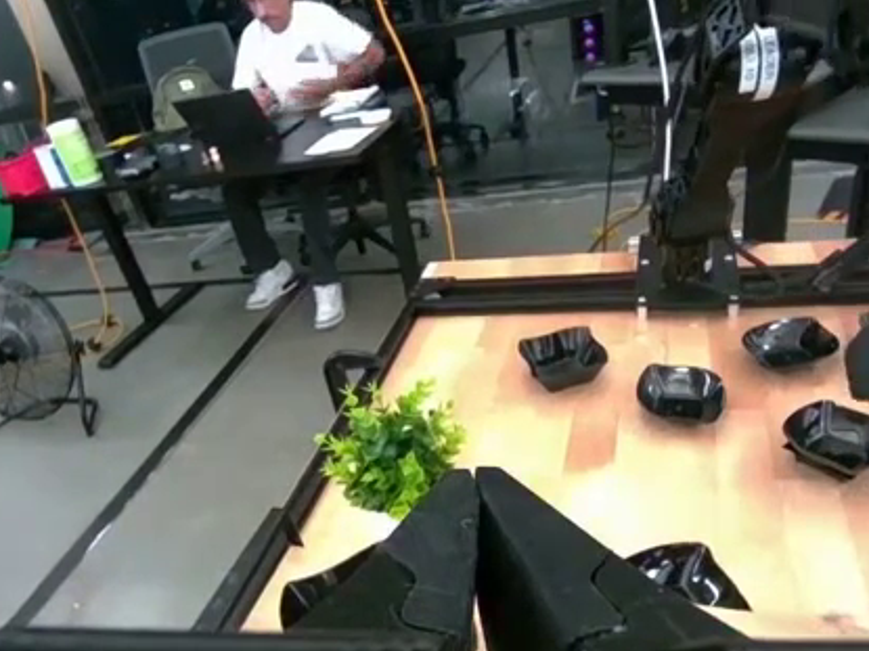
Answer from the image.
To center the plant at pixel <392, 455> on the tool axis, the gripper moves 2.6 centimetres left and 18.6 centimetres down.
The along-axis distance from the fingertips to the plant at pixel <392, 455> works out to 39.7 centimetres.
